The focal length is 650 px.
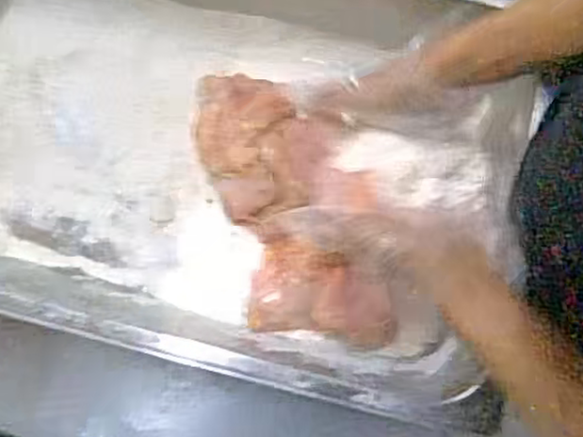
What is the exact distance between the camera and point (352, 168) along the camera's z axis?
0.53 metres

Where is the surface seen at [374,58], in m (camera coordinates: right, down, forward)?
(0.083, -0.160, 0.632)

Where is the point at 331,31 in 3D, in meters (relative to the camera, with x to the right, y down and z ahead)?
(0.040, -0.187, 0.629)

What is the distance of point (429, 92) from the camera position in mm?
481

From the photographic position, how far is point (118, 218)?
25.18 inches

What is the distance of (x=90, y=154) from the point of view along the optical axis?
0.65 m

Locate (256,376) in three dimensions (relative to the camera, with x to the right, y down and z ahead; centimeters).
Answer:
(-2.3, 10.6, 48.0)

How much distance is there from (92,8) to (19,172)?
0.17m

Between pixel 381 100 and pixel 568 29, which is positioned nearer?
pixel 568 29

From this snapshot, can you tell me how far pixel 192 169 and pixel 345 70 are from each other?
180 mm

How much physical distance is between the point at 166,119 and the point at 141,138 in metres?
0.03

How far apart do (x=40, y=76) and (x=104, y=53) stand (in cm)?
6.4

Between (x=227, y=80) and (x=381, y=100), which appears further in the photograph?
(x=227, y=80)

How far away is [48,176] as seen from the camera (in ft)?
2.12

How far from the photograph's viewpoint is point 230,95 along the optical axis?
0.60 m

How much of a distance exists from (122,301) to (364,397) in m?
0.21

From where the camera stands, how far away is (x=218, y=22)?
0.64m

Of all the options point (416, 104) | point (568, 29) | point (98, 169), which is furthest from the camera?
point (98, 169)

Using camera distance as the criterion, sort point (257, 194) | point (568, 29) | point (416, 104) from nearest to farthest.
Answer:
point (568, 29)
point (416, 104)
point (257, 194)

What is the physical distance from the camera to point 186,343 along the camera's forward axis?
19.29 inches

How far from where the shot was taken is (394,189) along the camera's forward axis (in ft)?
1.73

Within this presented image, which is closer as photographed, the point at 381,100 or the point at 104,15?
the point at 381,100

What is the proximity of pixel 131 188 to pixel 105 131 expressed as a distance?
2.51 inches
